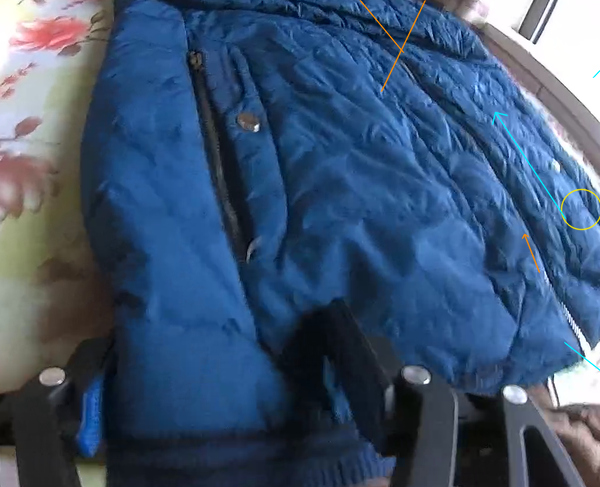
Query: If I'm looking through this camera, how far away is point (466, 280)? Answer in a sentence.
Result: Looking through the camera, point (466, 280) is about 0.150 metres away.
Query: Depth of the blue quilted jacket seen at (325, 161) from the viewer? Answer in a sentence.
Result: The blue quilted jacket seen at (325, 161) has a depth from the camera of 0.170 metres.
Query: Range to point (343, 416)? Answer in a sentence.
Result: From the viewpoint of this photo, point (343, 416) is 0.106 metres away.
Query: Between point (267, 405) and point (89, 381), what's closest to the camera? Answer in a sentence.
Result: Measured from the camera, the closer of point (267, 405) and point (89, 381) is point (89, 381).
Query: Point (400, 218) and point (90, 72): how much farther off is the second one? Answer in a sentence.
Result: From the viewpoint, point (90, 72) is farther than point (400, 218) by approximately 0.036 metres.
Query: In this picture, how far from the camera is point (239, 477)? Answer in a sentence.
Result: The z-distance from the camera to point (239, 477) is 0.081 metres.
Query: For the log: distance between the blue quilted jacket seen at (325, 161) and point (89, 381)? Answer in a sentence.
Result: The vector from the blue quilted jacket seen at (325, 161) to point (89, 381) has a length of 0.138 metres.
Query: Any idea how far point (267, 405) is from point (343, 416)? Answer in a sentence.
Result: As the crow flies, point (267, 405) to point (343, 416) is 0.026 metres.
